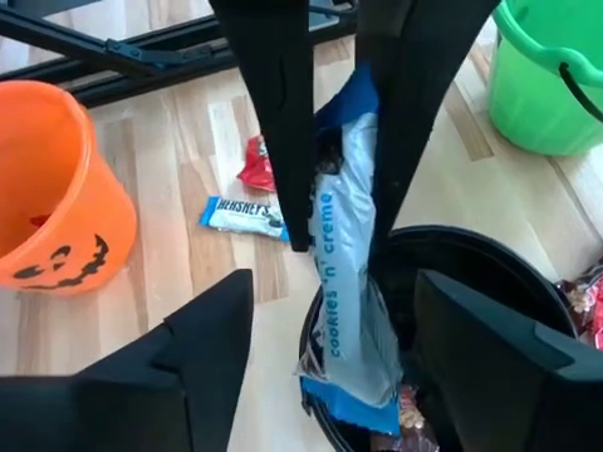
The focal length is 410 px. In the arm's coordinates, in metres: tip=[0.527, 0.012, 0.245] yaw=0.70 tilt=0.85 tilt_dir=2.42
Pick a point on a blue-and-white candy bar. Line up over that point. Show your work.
Blue-and-white candy bar: pixel (346, 252)
Spot straight below the gripper: (346, 293)
Gap right in the picture ≈ 0.002 m
Gap up in the picture ≈ 0.002 m
Picture right, in the arm's axes = (cos(yaw), sin(yaw)) = (cos(0.70), sin(0.70)) = (0.765, 0.644)
Picture up, in the arm's axes = (-sin(yaw), cos(yaw)) = (-0.644, 0.765)
Move = gap right · picture right + gap up · picture up = 0.002 · (0.765, 0.644) + 0.002 · (-0.644, 0.765) = (0.000, 0.003) m
Goal = tip + move = (0.527, 0.012) + (0.000, 0.003) = (0.527, 0.015) m
Distance to move = √(0.000² + 0.003²) = 0.003 m
Lined up already (within 0.02 m)? 0.003 < 0.02, so yes
